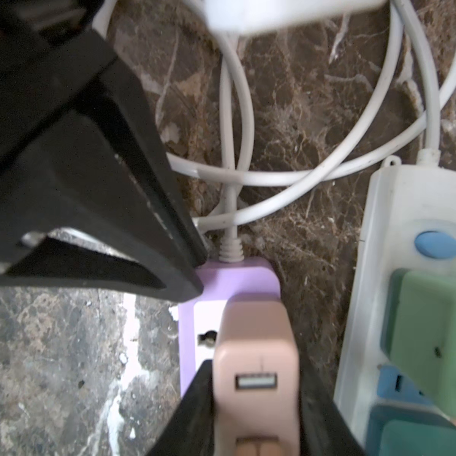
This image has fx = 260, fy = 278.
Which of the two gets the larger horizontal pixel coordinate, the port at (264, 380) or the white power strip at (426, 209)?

the white power strip

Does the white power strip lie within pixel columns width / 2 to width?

yes

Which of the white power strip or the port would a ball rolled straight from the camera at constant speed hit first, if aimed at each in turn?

the port

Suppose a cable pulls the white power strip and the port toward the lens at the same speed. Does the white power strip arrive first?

no

